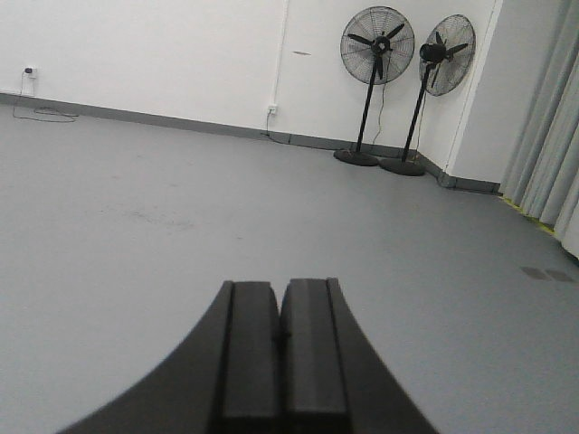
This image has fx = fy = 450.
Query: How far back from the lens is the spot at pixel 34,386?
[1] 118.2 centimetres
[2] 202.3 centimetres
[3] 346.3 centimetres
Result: 1
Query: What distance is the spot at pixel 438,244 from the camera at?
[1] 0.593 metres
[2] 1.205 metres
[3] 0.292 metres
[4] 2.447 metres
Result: 4
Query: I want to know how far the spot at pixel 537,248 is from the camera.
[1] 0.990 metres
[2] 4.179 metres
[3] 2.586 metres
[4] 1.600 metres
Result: 3
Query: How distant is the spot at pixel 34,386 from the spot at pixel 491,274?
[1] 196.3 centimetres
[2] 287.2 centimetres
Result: 1
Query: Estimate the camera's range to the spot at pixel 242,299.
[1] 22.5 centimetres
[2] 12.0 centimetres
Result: 2
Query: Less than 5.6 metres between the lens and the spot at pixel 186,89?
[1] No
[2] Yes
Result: 2
